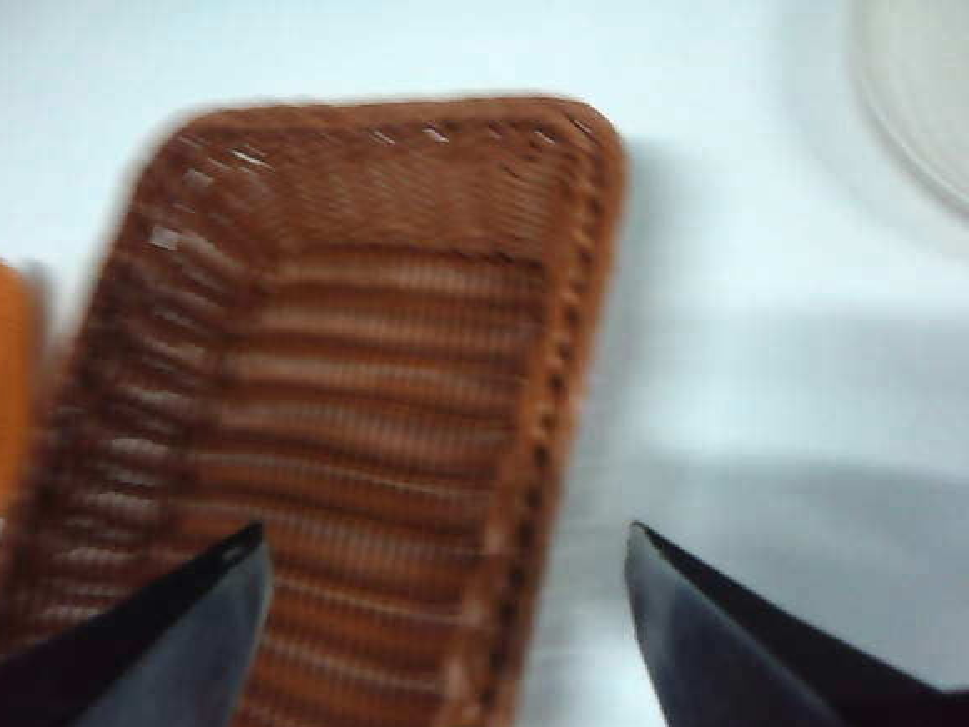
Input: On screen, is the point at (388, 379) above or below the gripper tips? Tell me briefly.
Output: In the camera image, the point at (388, 379) is above the gripper tips.
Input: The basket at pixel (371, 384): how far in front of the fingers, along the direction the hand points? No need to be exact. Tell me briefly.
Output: Something like 18 cm.
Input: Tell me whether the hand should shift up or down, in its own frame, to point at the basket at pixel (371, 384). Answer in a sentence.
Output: The gripper should go down.
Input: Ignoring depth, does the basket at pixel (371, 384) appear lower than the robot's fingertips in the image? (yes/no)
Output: No.
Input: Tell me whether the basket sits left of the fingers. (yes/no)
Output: yes
